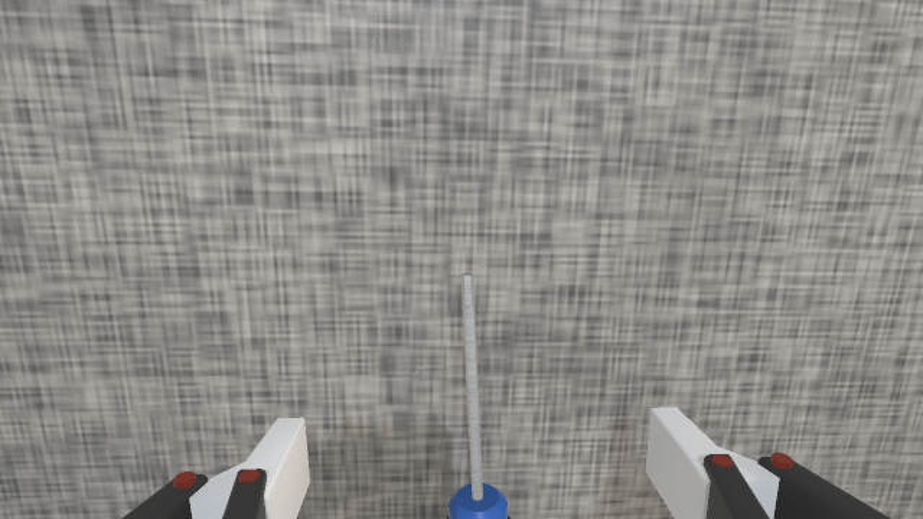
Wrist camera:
(1) is pixel (615, 163) more right than the gripper fingers
(yes/no)
Solution: yes
(2) I need the offset from my fingertips to the screwdriver @ (475, 495) along my own left/right, up/down and forward/back axes. Measure in cm. Just the number. Positive means left and up and forward.
Solution: [+0.0, -3.0, +1.7]
(3) if the hand moves 1.6 cm straight ahead, does it still fall short of pixel (835, 52)
(yes/no)
Solution: yes
(4) How far must the end effector travel sideways and vertically to aim directly at pixel (835, 52) (cm)? Just the number. Use signs: + is left and up.
Solution: [-11.3, +11.8]
(5) how far pixel (325, 460) from gripper fingers
Measure in cm. Just the number.
Solution: 6.5
(6) How much up or down, in end-effector terms, separates the jaws' aim from pixel (615, 163) (cm)? Just the number. Positive means up.
Solution: +8.4
